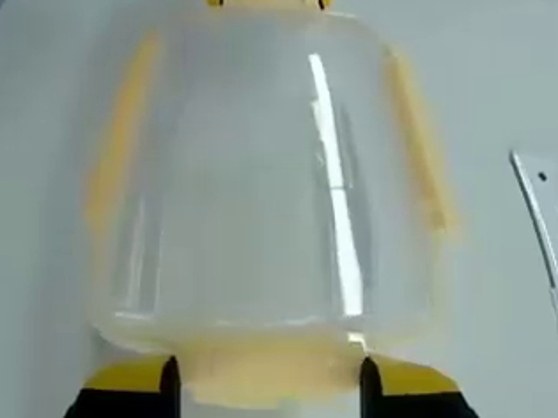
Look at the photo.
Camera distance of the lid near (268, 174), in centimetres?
Around 24.3 centimetres.
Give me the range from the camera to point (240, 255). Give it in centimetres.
Around 21.4 centimetres.
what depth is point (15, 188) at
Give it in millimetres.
Around 220 millimetres.
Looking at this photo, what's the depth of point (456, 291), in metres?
Around 0.213 metres.
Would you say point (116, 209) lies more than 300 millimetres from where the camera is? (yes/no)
No.
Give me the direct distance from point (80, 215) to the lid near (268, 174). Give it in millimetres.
Around 126 millimetres.
